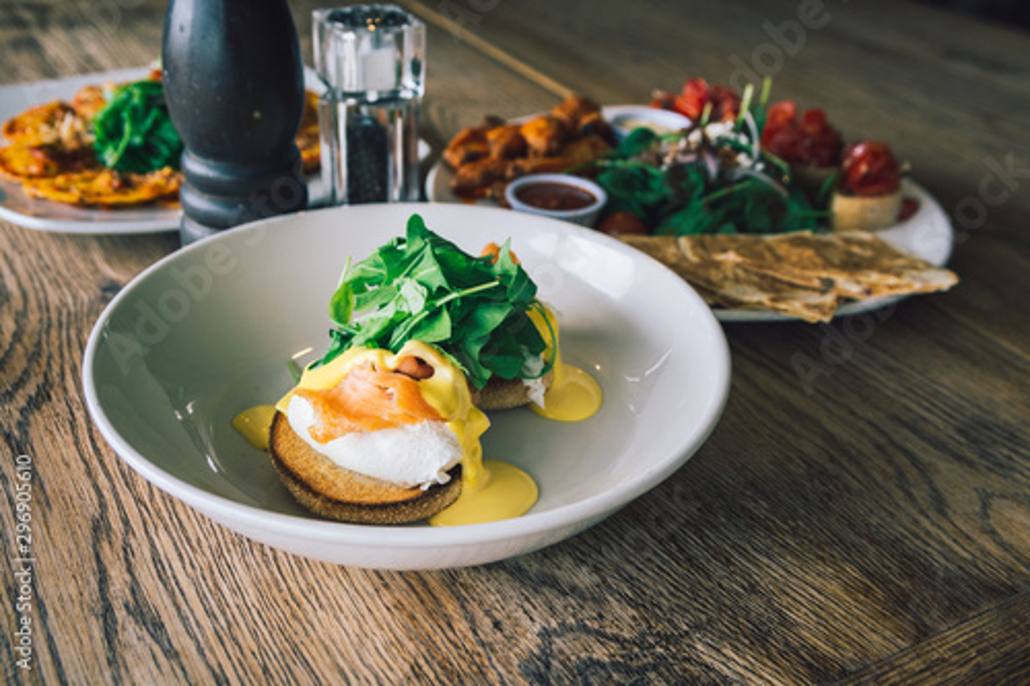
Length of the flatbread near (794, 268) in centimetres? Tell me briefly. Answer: Maybe 17.7 cm.
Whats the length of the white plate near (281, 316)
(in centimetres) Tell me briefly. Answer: Approximately 28.3 cm.
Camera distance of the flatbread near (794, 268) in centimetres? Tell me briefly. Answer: 69.7 cm.
